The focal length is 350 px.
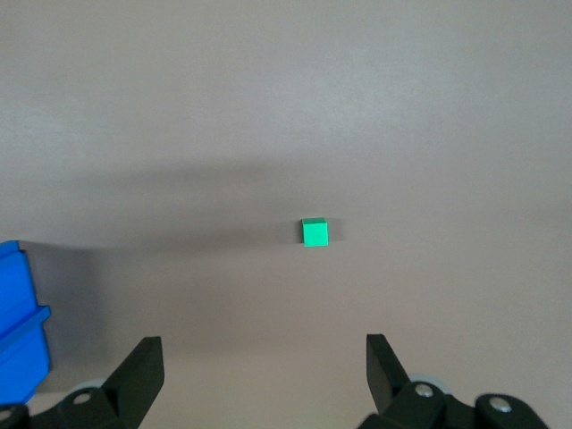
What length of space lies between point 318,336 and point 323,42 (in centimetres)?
46.1

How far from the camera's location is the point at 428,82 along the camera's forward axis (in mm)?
491

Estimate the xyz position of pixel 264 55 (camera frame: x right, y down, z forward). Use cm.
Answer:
(-3.4, -22.5, 48.3)

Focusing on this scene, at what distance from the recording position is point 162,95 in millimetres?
496

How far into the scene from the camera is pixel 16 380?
0.514 m

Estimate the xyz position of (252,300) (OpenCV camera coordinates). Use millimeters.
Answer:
(-59, 141, 573)

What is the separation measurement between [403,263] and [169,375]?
450 millimetres

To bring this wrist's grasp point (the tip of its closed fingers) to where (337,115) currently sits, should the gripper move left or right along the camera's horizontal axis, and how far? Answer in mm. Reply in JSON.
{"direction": "right", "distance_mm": 82}

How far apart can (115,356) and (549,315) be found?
746mm

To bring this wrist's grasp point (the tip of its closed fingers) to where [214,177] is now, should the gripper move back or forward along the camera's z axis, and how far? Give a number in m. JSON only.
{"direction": "forward", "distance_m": 0.361}

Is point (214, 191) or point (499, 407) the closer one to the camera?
point (499, 407)

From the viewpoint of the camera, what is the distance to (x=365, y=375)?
0.608 metres

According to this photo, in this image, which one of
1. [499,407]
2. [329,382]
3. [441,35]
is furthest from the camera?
[329,382]

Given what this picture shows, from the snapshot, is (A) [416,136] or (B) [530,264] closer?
(A) [416,136]

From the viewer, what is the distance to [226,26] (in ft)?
1.553

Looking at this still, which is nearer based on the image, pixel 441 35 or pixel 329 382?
pixel 441 35

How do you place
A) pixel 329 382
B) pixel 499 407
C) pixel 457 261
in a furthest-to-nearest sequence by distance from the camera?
pixel 329 382
pixel 457 261
pixel 499 407

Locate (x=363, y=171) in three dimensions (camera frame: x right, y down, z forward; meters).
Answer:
(0.113, -0.068, 0.522)

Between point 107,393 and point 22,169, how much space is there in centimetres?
54.9

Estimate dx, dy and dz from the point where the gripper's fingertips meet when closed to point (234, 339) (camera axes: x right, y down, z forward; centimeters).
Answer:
(-8.1, 15.1, 42.7)

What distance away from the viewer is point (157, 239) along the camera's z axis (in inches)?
21.57

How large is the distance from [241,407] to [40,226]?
0.460 metres

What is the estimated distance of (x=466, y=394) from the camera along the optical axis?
61.7 centimetres

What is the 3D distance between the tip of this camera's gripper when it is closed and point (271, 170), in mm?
382

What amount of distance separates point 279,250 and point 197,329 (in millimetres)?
198

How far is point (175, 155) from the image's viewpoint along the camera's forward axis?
517mm

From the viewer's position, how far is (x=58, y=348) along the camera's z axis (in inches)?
23.40
